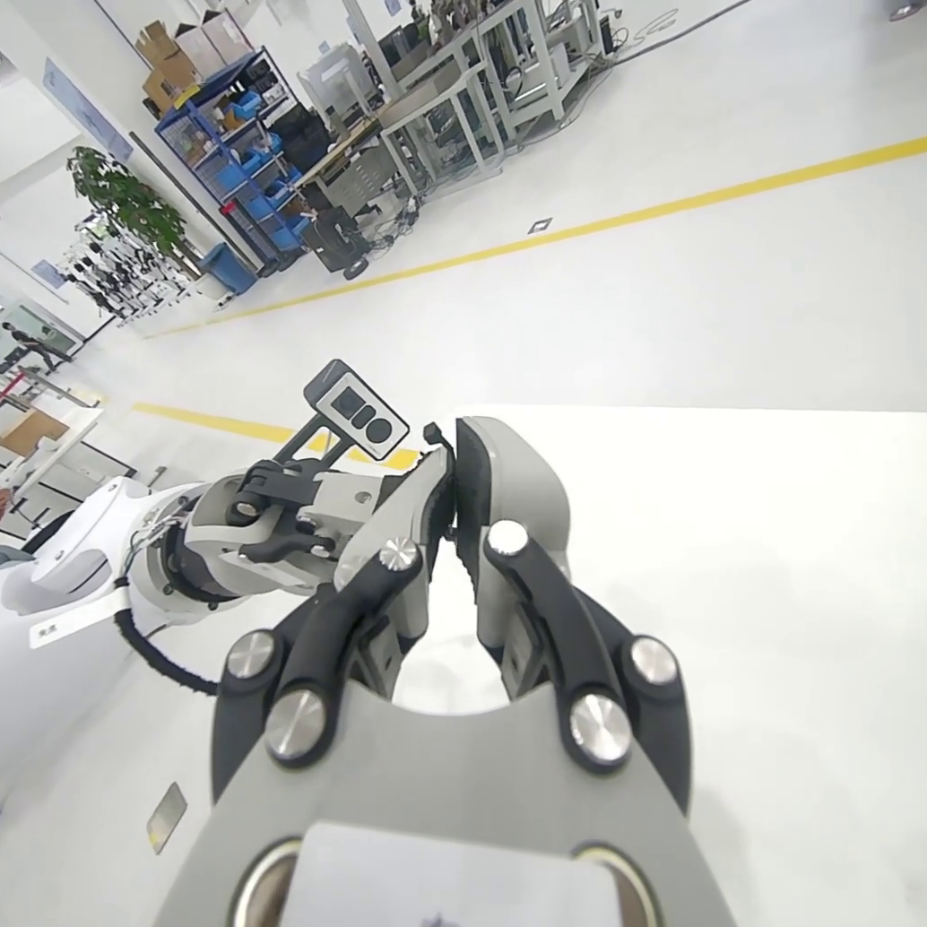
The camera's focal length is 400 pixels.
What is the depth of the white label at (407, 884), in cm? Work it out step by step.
Real size: about 3.6 cm
Endpoints: (291, 884), (614, 884)
Apparent size = 614 - 291 = 323 px
Depth = focal length * real size / apparent size = 400 * 3.6 / 323 = 4.5 cm
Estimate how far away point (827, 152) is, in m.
1.57
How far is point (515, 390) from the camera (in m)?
1.63
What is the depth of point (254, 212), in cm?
442.9
